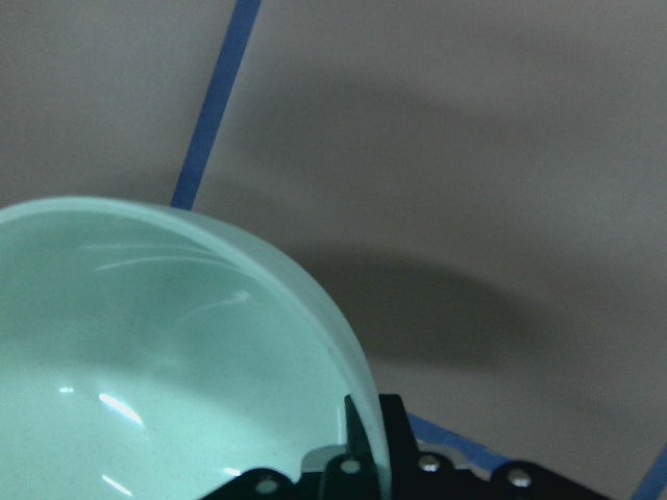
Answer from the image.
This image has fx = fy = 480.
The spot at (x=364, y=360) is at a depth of 6.9 inches.
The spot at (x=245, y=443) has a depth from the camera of 7.4 inches.
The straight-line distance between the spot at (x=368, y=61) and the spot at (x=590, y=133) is 3.7 inches.
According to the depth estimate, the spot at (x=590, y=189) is 7.8 inches from the camera.
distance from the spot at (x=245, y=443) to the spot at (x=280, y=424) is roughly 0.6 inches
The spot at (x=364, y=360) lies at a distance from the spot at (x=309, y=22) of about 5.5 inches.
